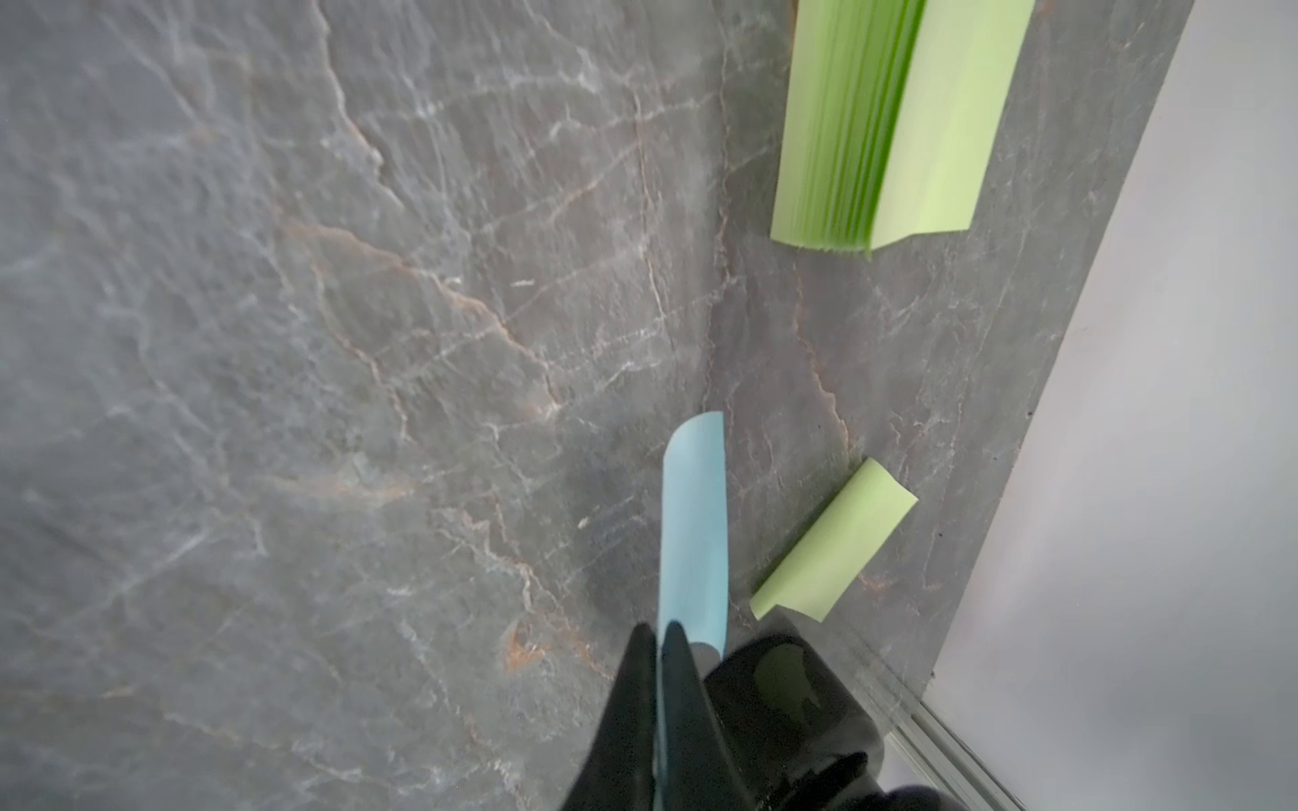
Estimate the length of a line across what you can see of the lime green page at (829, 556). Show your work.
True span ~ 7.1 cm
Edges: (787, 607), (894, 479)
Span in pixels = sqrt((894 - 787)**2 + (607 - 479)**2) = 167 px
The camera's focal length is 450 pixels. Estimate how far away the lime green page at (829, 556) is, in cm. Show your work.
Distance = focal length * true span / span in pixels = 450 * 7.1 / 167 = 19.1 cm
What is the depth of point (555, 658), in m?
0.154
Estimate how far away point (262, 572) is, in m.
0.099
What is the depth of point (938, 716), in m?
0.382
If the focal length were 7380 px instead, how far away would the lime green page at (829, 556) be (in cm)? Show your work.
Distance = focal length * true span / span in pixels = 7380 * 7.1 / 167 = 313.8 cm
